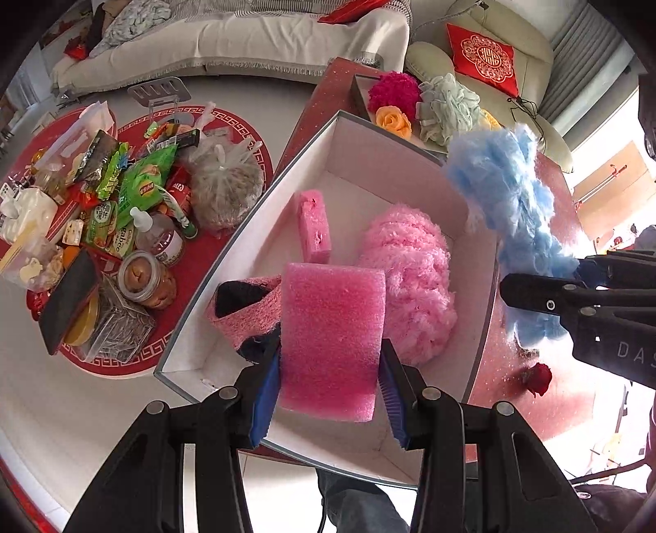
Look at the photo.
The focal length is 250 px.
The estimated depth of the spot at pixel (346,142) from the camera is 25.7 cm.
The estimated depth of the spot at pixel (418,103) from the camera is 31.6 cm.
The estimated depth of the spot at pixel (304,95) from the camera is 107.9 cm.
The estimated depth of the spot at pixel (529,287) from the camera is 10.1 cm.
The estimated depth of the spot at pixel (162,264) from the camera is 37.3 cm.
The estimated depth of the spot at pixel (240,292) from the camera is 17.2 cm.
